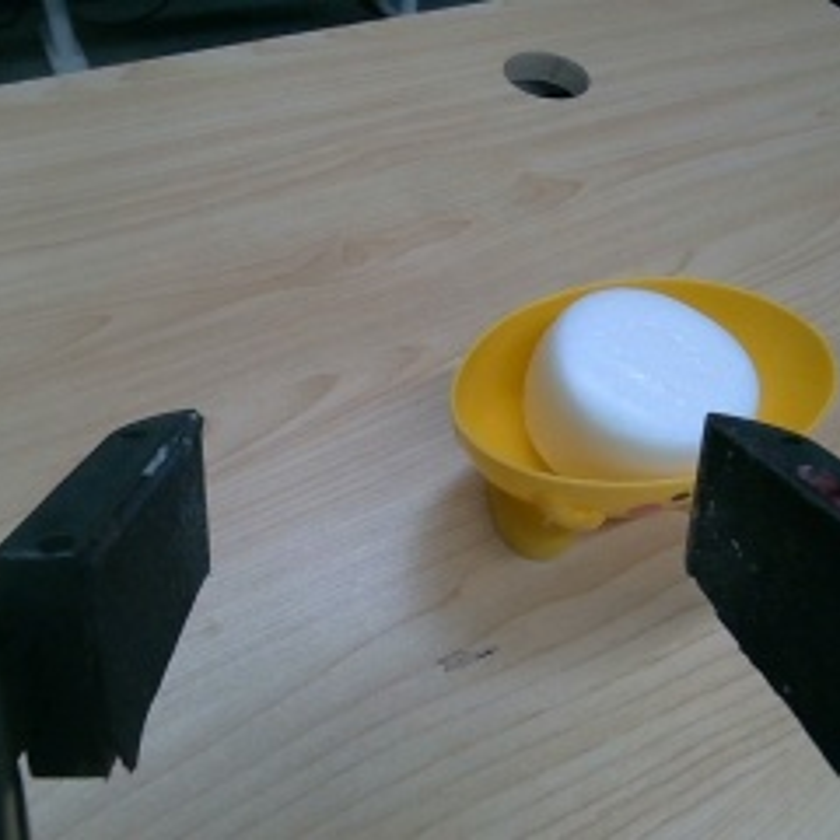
* **grip width for the round white soap bar (centimeters):** 6.6
* **the round white soap bar observed depth (centimeters):** 21.8
